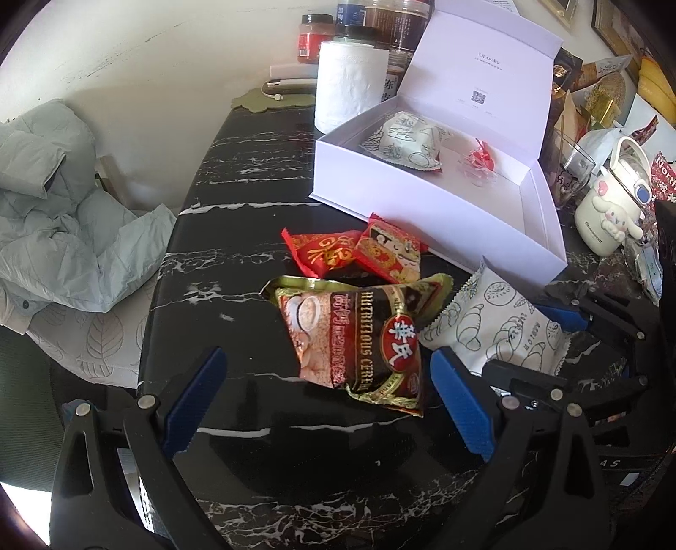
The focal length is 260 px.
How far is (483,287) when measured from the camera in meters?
0.14

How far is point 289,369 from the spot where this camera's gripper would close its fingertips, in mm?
36

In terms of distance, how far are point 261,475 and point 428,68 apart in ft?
1.58

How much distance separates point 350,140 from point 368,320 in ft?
0.64

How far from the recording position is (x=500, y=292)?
0.449 feet

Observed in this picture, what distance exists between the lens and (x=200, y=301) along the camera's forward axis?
165mm

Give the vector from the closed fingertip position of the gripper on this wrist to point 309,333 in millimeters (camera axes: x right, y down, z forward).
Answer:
(-10, -5, -10)

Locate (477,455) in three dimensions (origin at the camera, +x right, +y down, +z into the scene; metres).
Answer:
(0.094, 0.117, 0.113)

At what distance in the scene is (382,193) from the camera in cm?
19.1

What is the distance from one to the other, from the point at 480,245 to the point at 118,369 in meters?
0.61

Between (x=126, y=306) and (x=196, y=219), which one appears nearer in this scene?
(x=196, y=219)

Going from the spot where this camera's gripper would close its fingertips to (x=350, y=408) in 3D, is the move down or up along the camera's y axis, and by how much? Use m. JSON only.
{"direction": "down", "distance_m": 0.044}

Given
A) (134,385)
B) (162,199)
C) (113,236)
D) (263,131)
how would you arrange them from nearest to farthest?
(263,131)
(134,385)
(113,236)
(162,199)

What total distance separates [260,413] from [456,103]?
411 millimetres

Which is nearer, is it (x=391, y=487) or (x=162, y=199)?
(x=391, y=487)

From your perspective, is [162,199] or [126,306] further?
[162,199]

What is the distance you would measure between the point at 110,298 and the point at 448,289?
1.880 ft

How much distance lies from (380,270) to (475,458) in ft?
0.46

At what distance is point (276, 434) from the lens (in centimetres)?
12.2

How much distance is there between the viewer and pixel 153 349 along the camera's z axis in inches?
5.54

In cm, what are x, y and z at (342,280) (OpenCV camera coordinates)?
(0.9, 0.6, 17.6)

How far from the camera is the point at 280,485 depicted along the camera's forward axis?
0.340ft

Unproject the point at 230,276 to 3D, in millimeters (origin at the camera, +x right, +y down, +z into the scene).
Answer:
(-72, 4, 179)

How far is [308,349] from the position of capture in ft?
0.39

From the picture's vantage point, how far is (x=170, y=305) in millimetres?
160

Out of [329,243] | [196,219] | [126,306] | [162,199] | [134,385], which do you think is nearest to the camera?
[329,243]

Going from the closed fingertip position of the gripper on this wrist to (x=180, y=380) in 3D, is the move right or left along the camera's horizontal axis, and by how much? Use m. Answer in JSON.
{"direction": "left", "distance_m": 0.054}
